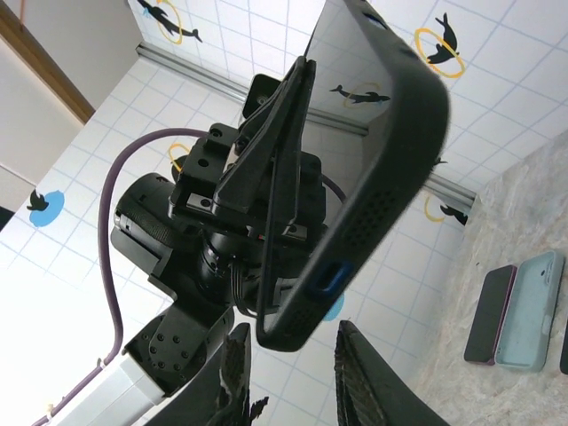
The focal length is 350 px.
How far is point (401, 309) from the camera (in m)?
0.77
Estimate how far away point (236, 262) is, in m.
0.23
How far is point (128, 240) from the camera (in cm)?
27.8
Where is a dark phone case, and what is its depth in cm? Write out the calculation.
Position in the image: (495, 277)
Opposite edges: (477, 363), (501, 267)
Span in the image = √((501 − 477)² + (363 − 267)²) = 99 px
Real span ≈ 14.6 cm
Distance from the camera = focal length × real span / span in the image = 350 × 14.6 / 99 = 51.6 cm
